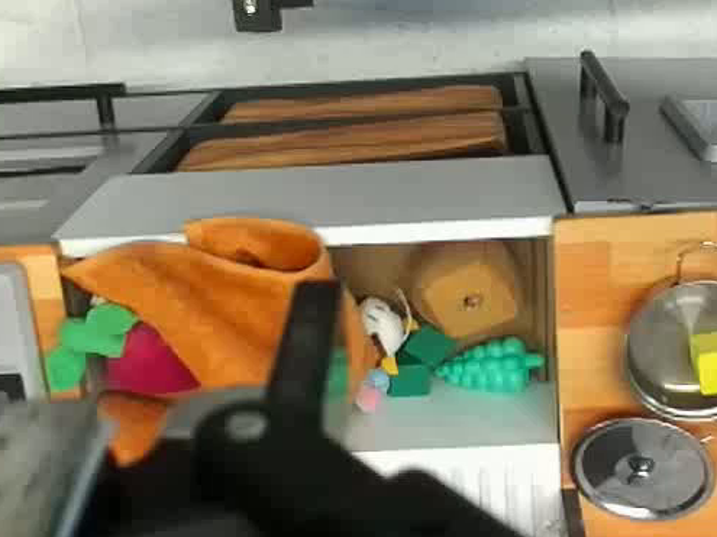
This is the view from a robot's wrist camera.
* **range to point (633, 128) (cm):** 91.8
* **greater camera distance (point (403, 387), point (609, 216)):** point (403, 387)
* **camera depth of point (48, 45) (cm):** 129.6
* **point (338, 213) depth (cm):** 75.3
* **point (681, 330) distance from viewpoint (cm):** 69.1
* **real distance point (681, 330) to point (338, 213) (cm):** 25.0
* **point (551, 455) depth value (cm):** 75.7
